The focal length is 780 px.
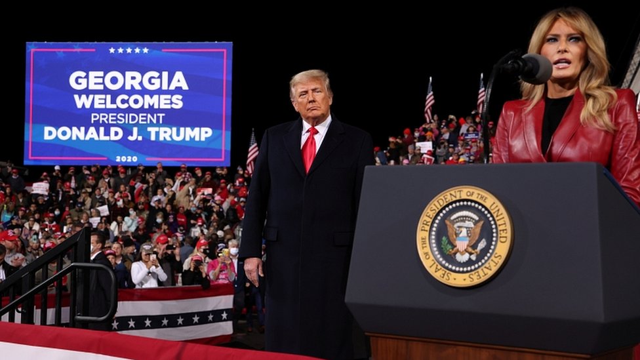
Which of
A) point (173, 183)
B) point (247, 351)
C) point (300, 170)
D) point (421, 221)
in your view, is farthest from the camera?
point (173, 183)

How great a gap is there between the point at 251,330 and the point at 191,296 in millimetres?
2141

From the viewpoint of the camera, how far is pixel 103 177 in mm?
19844

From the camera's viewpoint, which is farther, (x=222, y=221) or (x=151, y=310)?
(x=222, y=221)

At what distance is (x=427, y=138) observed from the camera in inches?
755

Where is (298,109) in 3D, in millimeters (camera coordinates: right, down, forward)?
(-93, -301, 3309)

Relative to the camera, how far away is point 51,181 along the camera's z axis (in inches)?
799

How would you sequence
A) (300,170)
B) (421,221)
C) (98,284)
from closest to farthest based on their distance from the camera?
(421,221) → (300,170) → (98,284)

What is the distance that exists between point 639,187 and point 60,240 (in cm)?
1277

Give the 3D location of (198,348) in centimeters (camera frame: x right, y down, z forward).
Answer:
(-34, 47, 217)

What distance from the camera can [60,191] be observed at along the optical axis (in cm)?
1983

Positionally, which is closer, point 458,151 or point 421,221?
point 421,221

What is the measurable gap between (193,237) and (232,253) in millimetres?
3405

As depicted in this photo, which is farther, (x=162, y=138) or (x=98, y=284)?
(x=162, y=138)

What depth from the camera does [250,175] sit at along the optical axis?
67.5 feet

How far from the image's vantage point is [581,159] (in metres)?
2.12

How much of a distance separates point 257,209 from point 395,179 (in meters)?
1.59

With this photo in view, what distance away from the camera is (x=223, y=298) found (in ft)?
33.5

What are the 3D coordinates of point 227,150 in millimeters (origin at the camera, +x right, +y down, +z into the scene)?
(-2392, -761, 20094)

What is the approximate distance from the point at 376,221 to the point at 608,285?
1.62 ft

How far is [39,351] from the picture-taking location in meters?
2.49

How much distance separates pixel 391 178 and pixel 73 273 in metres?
3.37

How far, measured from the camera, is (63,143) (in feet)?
68.2
